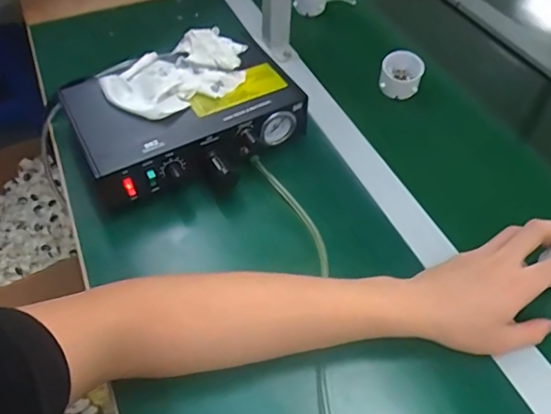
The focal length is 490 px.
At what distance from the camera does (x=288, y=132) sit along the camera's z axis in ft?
1.817

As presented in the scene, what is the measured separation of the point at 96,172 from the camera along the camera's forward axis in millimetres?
470

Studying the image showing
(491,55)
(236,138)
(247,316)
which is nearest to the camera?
(247,316)

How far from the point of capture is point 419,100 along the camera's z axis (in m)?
1.060

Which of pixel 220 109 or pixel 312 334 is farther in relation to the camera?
pixel 220 109

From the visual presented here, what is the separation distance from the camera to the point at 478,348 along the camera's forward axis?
40.2cm

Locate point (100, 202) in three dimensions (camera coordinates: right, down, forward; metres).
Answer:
(-0.178, -0.005, 0.500)

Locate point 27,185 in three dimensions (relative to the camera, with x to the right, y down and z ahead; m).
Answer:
(-0.665, -0.058, 1.319)

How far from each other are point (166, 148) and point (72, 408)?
815 millimetres

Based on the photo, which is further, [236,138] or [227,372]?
[236,138]

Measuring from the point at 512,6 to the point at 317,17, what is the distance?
6.558 ft

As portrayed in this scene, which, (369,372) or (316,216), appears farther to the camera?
(316,216)

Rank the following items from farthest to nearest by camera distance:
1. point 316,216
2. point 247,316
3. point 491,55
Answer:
point 491,55
point 316,216
point 247,316

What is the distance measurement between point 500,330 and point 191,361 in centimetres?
25.0

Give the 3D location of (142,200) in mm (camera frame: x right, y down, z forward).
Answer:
(-140, -7, 516)

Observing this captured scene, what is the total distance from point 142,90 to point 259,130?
138 millimetres

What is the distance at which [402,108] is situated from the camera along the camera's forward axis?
1058mm

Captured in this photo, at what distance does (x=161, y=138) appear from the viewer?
1.644 ft

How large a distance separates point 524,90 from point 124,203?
3.026 ft

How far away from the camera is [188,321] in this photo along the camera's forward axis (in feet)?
1.209

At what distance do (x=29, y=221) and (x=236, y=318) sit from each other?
3.424 ft

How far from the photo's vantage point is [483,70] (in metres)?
1.064

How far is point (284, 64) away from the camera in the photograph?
2.158 feet
